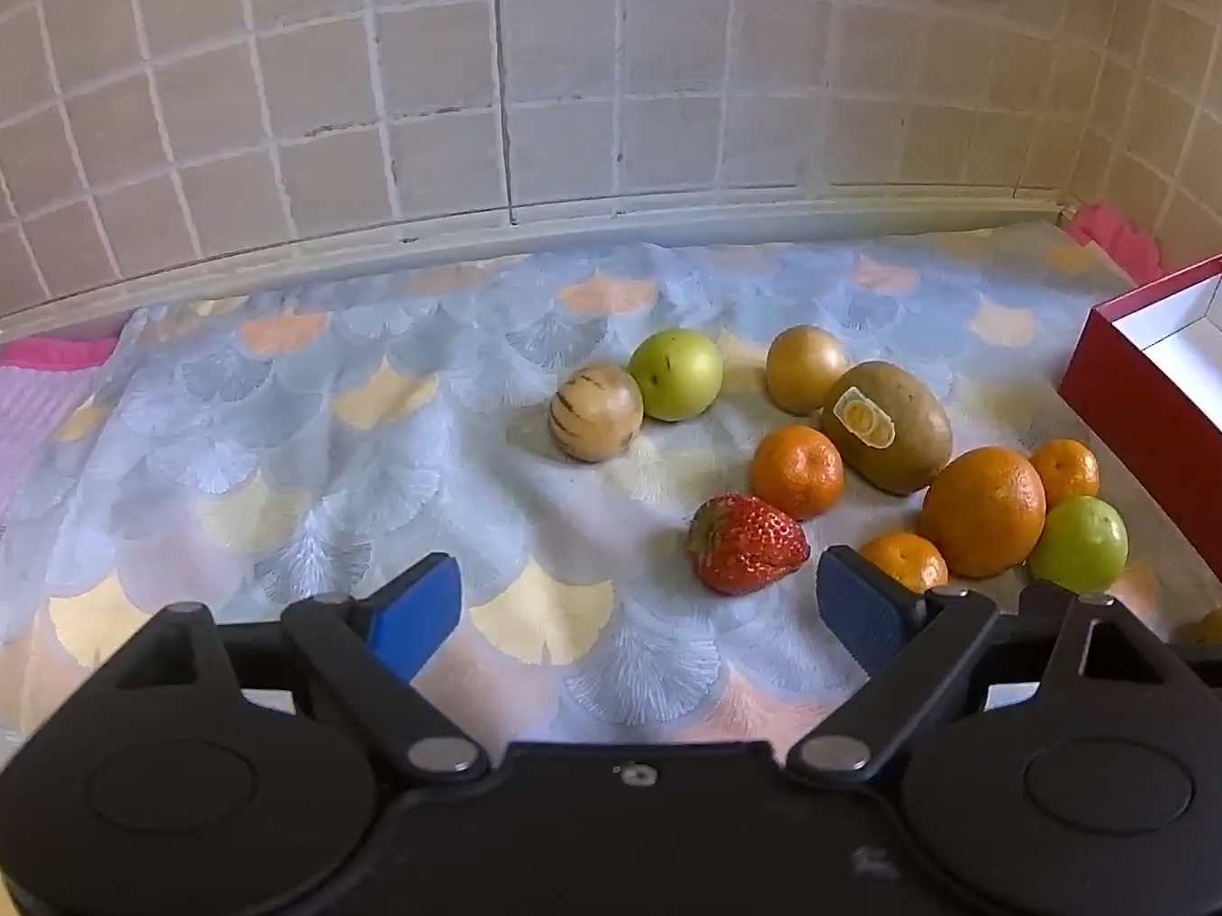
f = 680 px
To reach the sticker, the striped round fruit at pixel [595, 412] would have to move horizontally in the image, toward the right.
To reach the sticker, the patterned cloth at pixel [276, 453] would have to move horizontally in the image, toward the right.
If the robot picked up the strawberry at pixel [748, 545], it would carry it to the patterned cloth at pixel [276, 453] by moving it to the left in the frame.
